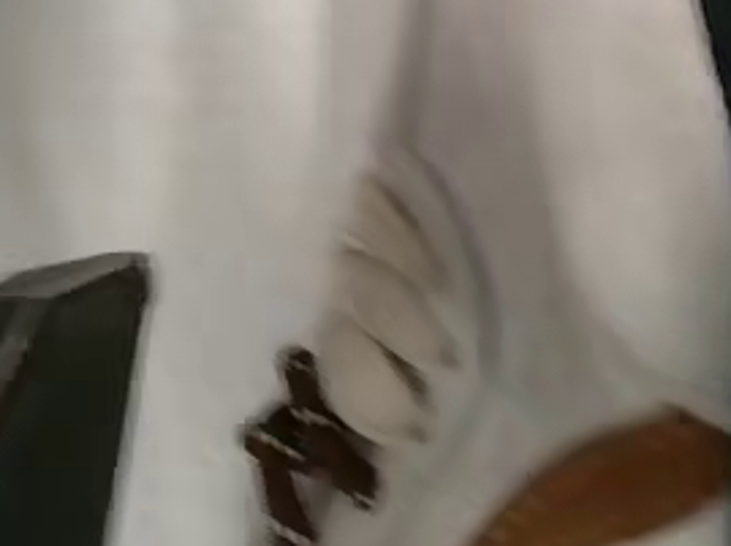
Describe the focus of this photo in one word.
blurry

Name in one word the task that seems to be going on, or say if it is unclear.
unclear

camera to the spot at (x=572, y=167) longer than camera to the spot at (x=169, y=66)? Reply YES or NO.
NO

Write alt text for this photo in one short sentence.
A blurry close-up of a pale surface with cream oval shapes, dark brown pieces and an orange-brown shape.

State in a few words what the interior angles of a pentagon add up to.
540 degrees

